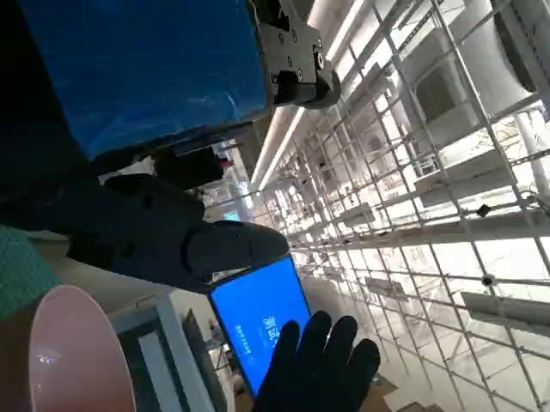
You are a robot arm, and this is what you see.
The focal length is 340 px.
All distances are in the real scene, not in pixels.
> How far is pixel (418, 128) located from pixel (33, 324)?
346.5 cm
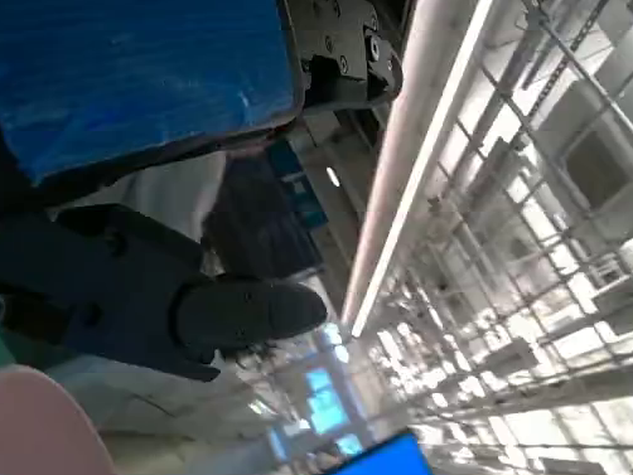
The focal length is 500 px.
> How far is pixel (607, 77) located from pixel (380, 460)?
239.7 cm
